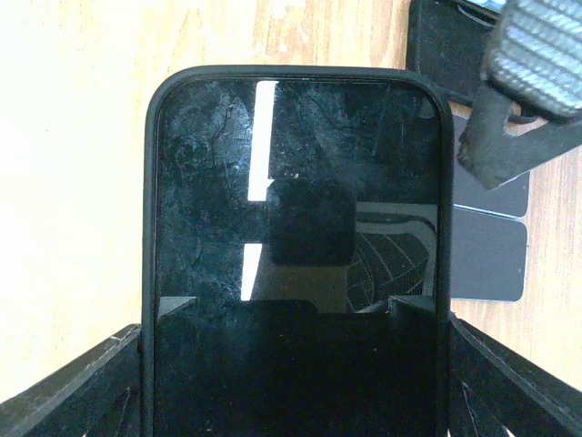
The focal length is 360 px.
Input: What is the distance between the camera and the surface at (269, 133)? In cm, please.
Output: Its depth is about 8.6 cm.
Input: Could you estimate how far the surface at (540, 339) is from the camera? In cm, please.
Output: It's roughly 34.0 cm from the lens.
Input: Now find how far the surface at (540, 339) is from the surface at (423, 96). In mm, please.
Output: It's about 359 mm.
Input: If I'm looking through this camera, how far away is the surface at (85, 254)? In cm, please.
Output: Maybe 17.3 cm.
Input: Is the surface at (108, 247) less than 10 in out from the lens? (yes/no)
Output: Yes
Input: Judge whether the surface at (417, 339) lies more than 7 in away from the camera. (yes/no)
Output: No
